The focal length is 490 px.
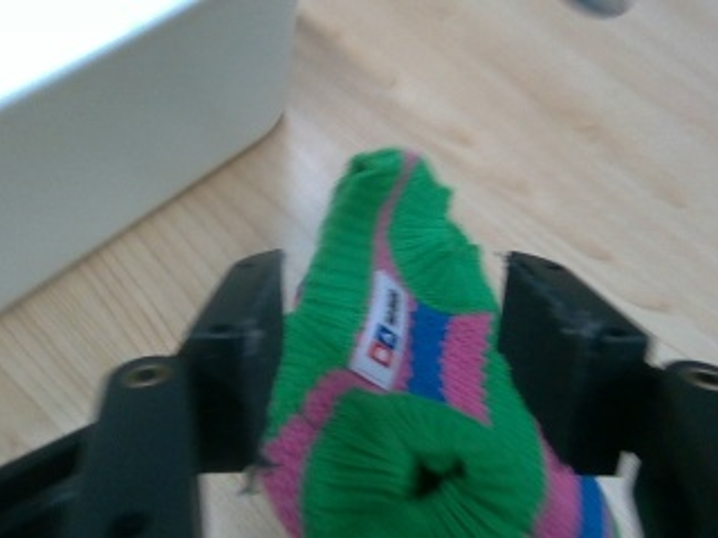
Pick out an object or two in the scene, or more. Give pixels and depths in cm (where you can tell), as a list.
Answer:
- sock (409, 370)
- tub (39, 169): 13.7 cm

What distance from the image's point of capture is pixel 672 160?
268 millimetres

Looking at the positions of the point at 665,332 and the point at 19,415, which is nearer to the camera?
the point at 19,415

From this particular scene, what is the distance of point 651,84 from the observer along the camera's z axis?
29.3cm

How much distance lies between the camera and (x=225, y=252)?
0.201 m

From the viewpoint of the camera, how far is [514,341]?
95 mm

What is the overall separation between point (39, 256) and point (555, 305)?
0.548 ft

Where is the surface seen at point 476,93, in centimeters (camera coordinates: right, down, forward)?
(6.4, -9.5, 26.5)

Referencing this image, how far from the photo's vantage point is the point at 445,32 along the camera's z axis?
282mm

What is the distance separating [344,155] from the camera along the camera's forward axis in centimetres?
23.2

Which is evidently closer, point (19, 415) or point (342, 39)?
point (19, 415)

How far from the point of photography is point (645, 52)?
30.4cm

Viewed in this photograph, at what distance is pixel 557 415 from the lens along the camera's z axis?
7.9 cm

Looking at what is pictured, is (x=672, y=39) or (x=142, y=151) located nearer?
(x=142, y=151)

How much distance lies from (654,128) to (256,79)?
224mm

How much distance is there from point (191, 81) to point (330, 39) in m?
0.130

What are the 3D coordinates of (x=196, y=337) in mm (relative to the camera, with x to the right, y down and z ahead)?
(-24, 10, 71)

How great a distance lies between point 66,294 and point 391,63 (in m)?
0.195
